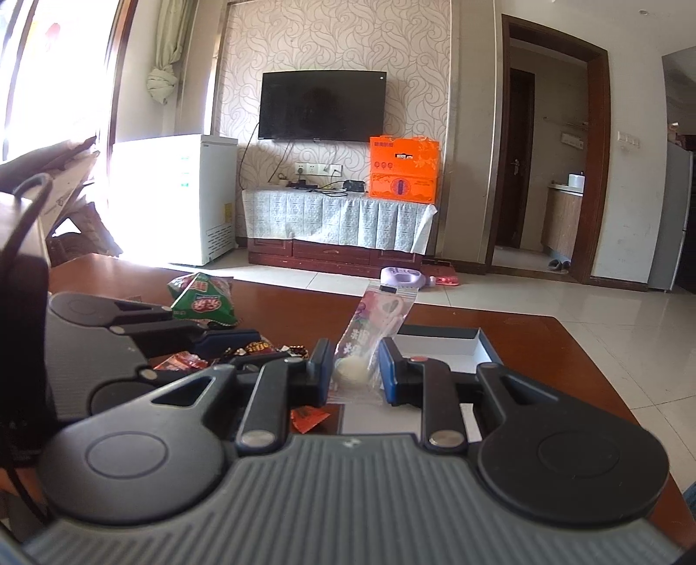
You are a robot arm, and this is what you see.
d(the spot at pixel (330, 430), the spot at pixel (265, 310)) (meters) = 0.27
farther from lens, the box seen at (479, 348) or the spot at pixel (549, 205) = spot at pixel (549, 205)
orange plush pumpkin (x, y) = No orange plush pumpkin visible.
